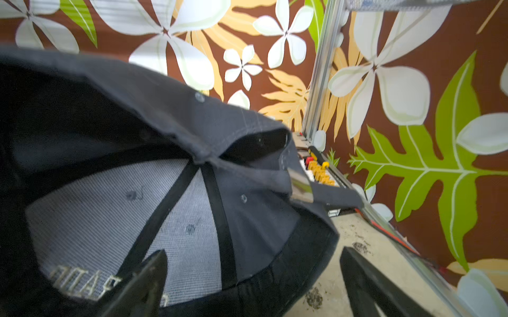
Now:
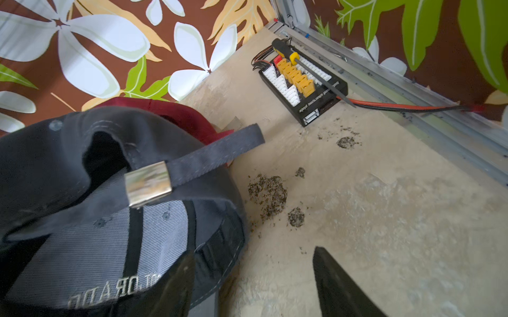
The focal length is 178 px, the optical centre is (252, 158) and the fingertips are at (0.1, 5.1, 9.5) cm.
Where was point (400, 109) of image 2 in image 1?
[397, 242]
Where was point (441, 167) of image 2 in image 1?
[436, 302]
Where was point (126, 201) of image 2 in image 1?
[290, 189]
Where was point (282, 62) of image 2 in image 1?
[313, 163]
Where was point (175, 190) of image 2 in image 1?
[310, 203]
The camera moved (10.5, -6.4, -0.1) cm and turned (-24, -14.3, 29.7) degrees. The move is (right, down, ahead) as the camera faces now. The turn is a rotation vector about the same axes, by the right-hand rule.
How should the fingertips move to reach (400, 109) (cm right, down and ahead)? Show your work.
In image 1: (397, 242)
Lens distortion: small
With the camera's turn undone = (397, 242) rotated by (24, 14.3, -29.7) degrees = (498, 60)
Shift in x = 498 - 400 = 98 px
Pixels from centre = 498 - 252 = 246 px
Depth = (focal length × move right - pixels from centre × move ahead) / shift = (178 × 10.5 - 246 × (-0.1)) / 98 = (1869 - (-24.6)) / 98 = 1893.6 / 98 = 19.3 cm
Right of the camera ≈ 16.0 cm
Down from the camera ≈ -4.9 cm
Offset = (right, down, depth) - fingertips = (16.0, -4.9, 19.3) - (0.1, 5.1, 9.5) = (15.9, -10.0, 9.8) cm
Would the fingertips close on that exact spot? no
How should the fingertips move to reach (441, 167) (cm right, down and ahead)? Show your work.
In image 1: (436, 302)
Lens distortion: small
With the camera's turn undone = (436, 302) rotated by (24, 14.3, -29.7) degrees = (567, 103)
Shift in x = 567 - 441 = 126 px
Pixels from centre = 567 - 252 = 315 px
Depth = (focal length × move right - pixels from centre × move ahead) / shift = (178 × 10.5 - 315 × (-0.1)) / 126 = (1869 - (-31.5)) / 126 = 1900.5 / 126 = 15.1 cm
Right of the camera = (x - centre x) × depth / focal length = (441 - 252) × 15.1 / 178 = 16.0 cm
Down from the camera = (y - centre y) × depth / focal length = (167 - 158) × 15.1 / 178 = 0.8 cm
Offset = (right, down, depth) - fingertips = (16.0, 0.8, 15.1) - (0.1, 5.1, 9.5) = (15.9, -4.3, 5.6) cm
Would the fingertips close on that exact spot? no
